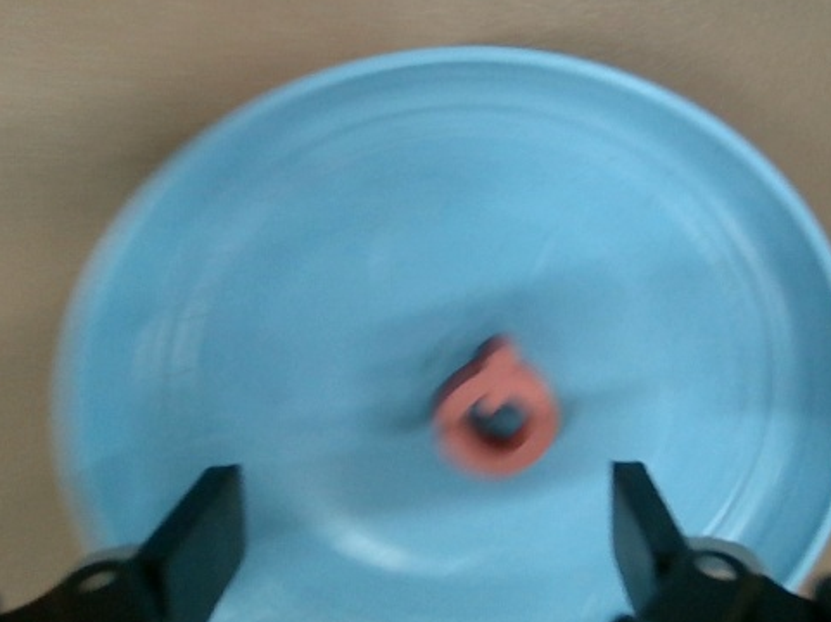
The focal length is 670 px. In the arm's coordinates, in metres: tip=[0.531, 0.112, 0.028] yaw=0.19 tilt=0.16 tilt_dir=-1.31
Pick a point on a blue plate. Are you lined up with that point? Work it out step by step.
Blue plate: pixel (410, 206)
Spot straight below the gripper: (429, 426)
Gap right in the picture ≈ -0.003 m
Gap up in the picture ≈ 0.063 m
Picture right, in the arm's axes = (cos(yaw), sin(yaw)) = (cos(0.19), sin(0.19)) = (0.982, 0.189)
Picture up, in the arm's axes = (-sin(yaw), cos(yaw)) = (-0.189, 0.982)
Move = gap right × picture right + gap up × picture up = -0.003 × (0.982, 0.189) + 0.063 × (-0.189, 0.982) = (-0.015, 0.061) m
Goal = tip + move = (0.531, 0.112) + (-0.015, 0.061) = (0.516, 0.173) m
Distance to move = √((-0.015)² + 0.061²) = 0.063 m
Lined up (within 0.02 m)? 0.063 ≥ 0.02, so no
